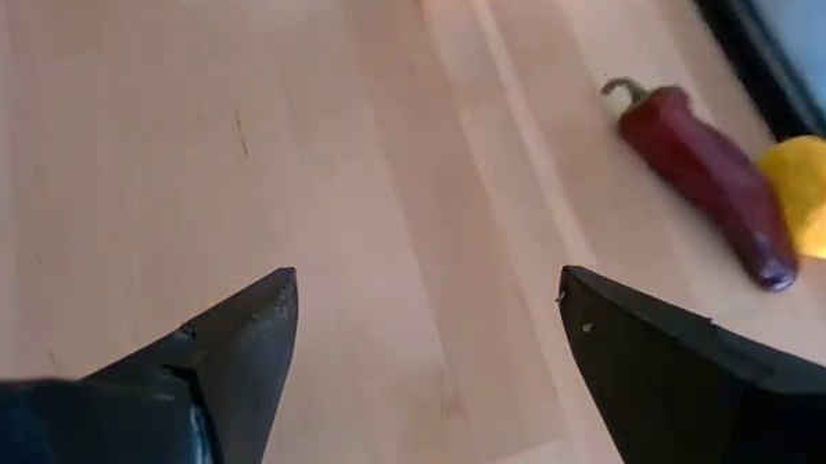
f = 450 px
Would a small move of the gripper to the camera's right take it farther from the yellow lemon?
Options: yes | no
Answer: no
If the yellow lemon were pushed to the right in the image, would it end up nearer the photo's centre?
Options: yes | no
Answer: no
Should a centred tool travel towards or away from the right side of the frame to grab the chili pepper @ 692,154?
Options: towards | away from
Answer: towards
